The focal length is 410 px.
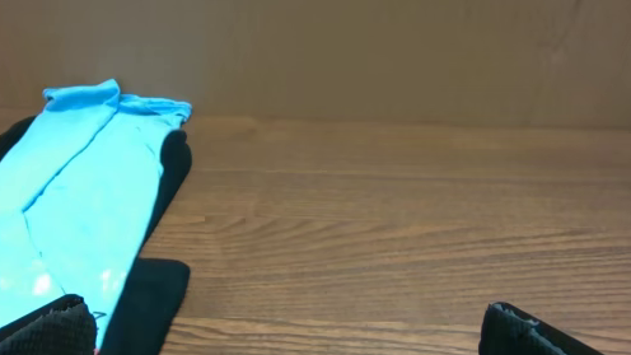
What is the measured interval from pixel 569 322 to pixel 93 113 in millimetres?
581

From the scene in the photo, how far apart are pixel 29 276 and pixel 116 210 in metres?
0.101

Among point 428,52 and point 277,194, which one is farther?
point 428,52

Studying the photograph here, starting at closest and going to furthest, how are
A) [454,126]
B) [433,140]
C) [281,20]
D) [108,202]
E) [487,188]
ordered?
[108,202] → [487,188] → [281,20] → [433,140] → [454,126]

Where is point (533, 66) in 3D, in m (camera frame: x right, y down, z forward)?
(0.302, -0.154, 0.590)

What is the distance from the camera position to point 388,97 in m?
0.607

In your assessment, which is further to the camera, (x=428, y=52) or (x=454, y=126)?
(x=454, y=126)

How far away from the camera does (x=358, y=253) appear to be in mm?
369

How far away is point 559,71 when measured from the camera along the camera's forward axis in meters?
0.596

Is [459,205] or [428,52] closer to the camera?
[459,205]

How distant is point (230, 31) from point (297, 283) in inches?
14.22

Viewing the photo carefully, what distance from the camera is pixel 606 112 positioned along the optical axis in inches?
25.14

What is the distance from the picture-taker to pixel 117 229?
1.168 ft

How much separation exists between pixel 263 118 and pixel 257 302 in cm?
34.9

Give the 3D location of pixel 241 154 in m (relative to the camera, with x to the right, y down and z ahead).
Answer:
(-0.093, -0.029, 0.512)

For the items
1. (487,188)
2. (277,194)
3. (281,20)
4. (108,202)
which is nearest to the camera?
(108,202)

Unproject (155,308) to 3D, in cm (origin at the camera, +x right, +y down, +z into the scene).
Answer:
(-11.5, 9.4, 29.1)

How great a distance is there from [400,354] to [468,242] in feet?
0.491

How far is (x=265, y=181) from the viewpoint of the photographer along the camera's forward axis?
1.516 ft

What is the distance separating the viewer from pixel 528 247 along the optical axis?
0.394m

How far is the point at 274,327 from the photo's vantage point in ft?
0.964

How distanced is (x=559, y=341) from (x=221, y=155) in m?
0.462

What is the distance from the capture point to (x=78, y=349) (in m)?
0.087
